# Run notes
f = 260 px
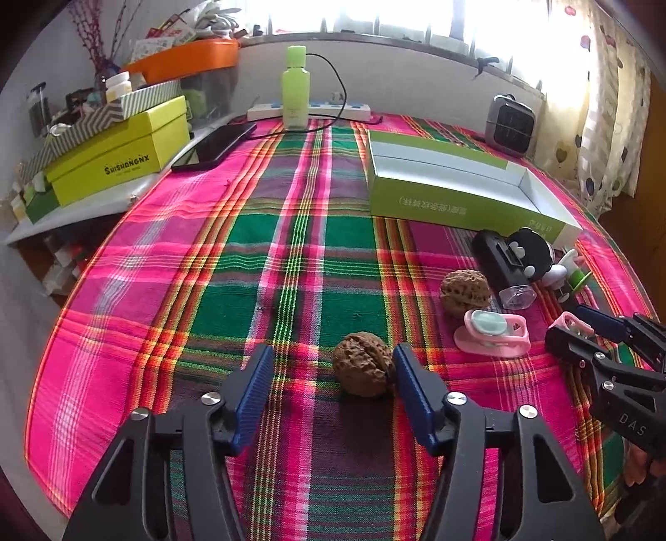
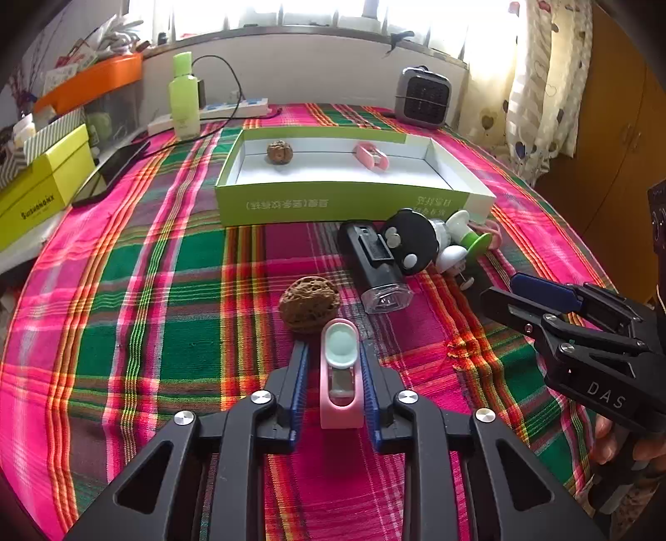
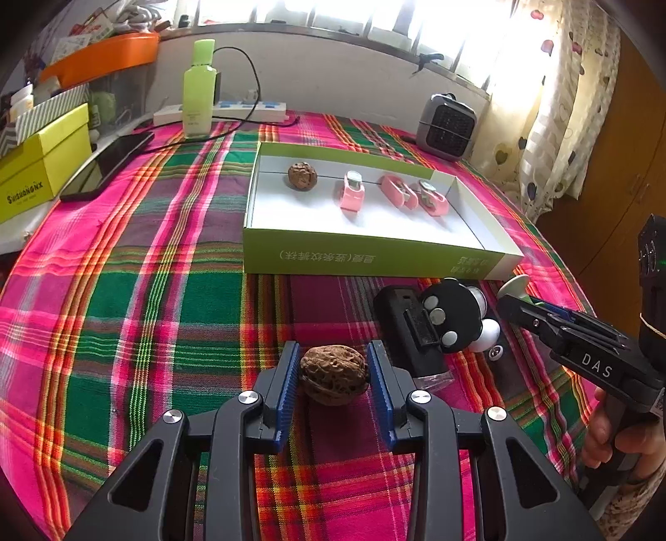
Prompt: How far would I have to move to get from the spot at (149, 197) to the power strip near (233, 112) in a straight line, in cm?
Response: 27.0 cm

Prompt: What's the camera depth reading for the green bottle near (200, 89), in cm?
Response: 24.1 cm

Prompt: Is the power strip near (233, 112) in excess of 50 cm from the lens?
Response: no

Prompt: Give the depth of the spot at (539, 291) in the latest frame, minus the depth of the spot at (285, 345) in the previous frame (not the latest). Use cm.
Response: 9.8 cm

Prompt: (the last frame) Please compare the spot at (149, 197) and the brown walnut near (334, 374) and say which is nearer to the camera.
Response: the brown walnut near (334, 374)

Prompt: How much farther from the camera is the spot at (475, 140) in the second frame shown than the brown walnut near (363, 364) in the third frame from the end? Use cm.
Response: 52.6 cm

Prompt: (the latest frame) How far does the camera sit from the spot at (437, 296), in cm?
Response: 15.5 cm

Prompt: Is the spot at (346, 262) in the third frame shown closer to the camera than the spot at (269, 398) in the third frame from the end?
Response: no

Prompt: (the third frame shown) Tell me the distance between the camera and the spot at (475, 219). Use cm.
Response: 25.8 cm

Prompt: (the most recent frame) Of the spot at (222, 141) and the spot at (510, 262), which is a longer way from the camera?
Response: the spot at (222, 141)

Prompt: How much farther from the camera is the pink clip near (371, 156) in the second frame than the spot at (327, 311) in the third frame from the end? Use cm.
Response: 10.9 cm

